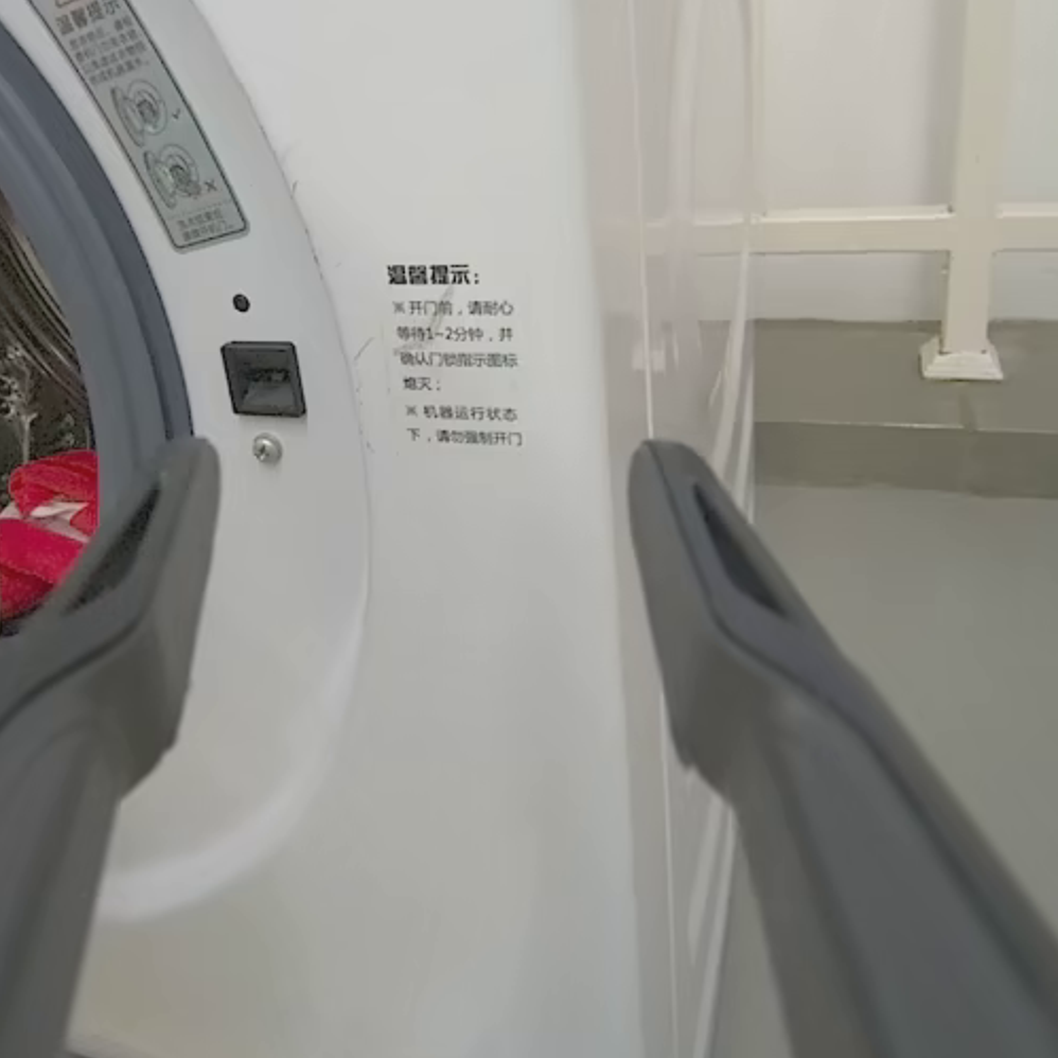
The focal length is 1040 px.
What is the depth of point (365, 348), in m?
0.249
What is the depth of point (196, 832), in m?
0.376
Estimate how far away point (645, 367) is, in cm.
26.4
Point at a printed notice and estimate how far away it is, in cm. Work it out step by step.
Position in the image: (452, 331)
Endpoints: (450, 264), (458, 449)
Apparent size = √((458 - 450)² + (449 - 264)²) = 185 px
Physical size ≈ 4.5 cm
Depth = focal length × physical size / apparent size = 1040 × 4.5 / 185 = 25.3 cm
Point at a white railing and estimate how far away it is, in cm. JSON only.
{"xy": [991, 225], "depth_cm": 101.6}
